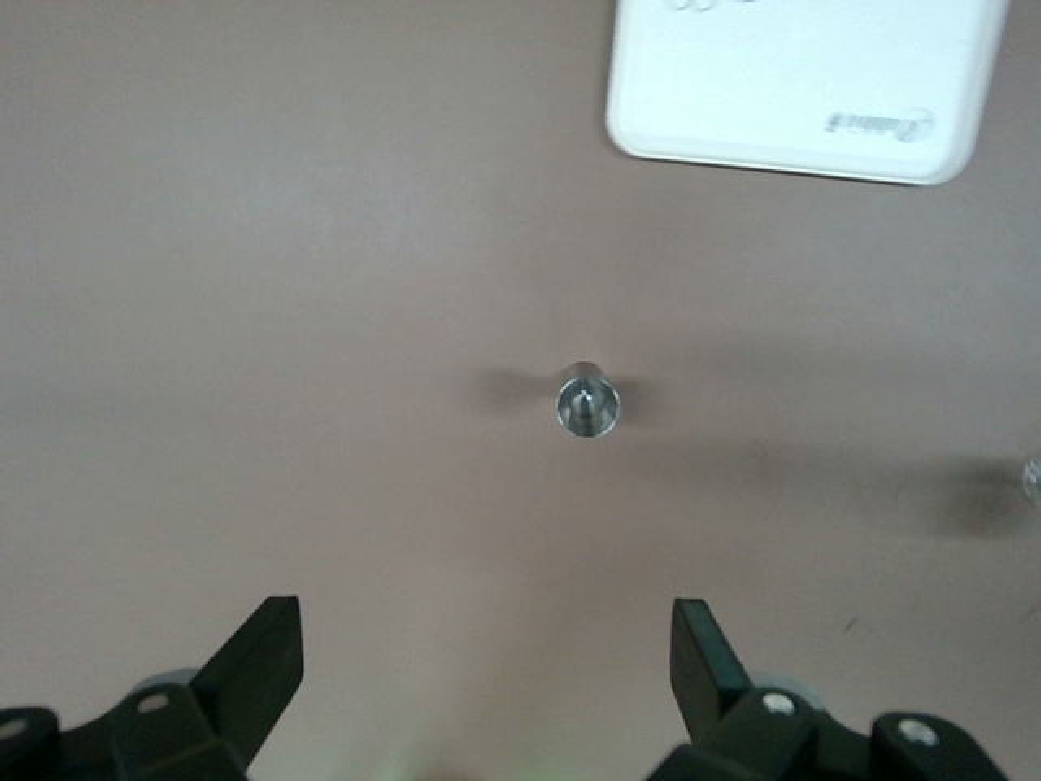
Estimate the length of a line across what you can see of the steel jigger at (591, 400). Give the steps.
Physical size ≈ 5.1 cm
Opposite edges: (557, 400), (620, 400)
Apparent size = 620 - 557 = 63 px
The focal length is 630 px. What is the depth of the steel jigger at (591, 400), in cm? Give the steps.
Depth = focal length * physical size / apparent size = 630 * 5.1 / 63 = 51.0 cm
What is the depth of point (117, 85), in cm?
55.0
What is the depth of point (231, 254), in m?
0.577
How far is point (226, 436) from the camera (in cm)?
61.2
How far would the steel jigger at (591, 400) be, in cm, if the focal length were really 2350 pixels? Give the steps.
Depth = focal length * physical size / apparent size = 2350 * 5.1 / 63 = 190.2 cm
